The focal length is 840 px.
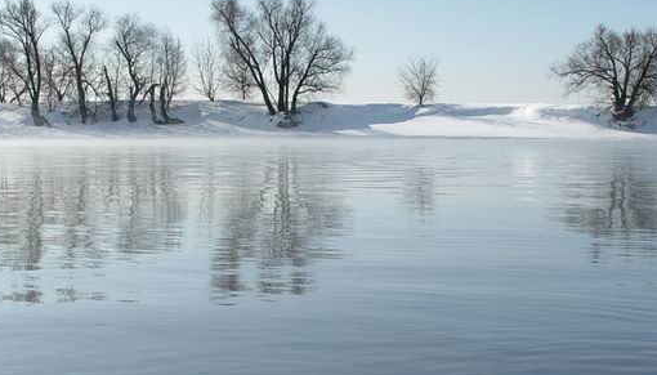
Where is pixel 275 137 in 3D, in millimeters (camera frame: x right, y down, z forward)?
(-3660, -3441, 57596)

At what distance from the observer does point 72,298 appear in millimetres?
6096

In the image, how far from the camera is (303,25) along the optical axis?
66757 mm

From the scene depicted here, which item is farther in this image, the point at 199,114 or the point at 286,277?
the point at 199,114

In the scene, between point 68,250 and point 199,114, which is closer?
point 68,250

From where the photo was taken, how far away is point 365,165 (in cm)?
2394

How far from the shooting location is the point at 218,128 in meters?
63.4

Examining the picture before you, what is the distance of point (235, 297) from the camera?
6.15 metres

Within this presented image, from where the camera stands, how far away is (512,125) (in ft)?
220

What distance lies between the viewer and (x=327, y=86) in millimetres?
66761

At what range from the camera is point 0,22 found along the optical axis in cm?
6371

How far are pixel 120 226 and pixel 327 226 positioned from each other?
252 cm

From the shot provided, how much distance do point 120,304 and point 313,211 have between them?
603cm

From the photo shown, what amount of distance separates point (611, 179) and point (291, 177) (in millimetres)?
7045

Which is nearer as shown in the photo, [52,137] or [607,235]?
[607,235]

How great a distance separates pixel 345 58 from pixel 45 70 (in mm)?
23932

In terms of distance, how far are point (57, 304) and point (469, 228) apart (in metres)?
5.52

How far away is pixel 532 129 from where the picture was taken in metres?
64.6

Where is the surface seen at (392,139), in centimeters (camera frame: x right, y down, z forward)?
(404, -302, 5322)

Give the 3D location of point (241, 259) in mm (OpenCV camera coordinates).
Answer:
(-804, 667, 7796)

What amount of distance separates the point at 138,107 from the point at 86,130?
879 centimetres

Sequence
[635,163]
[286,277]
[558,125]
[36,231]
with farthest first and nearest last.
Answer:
[558,125], [635,163], [36,231], [286,277]

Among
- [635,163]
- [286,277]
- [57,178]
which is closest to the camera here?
[286,277]
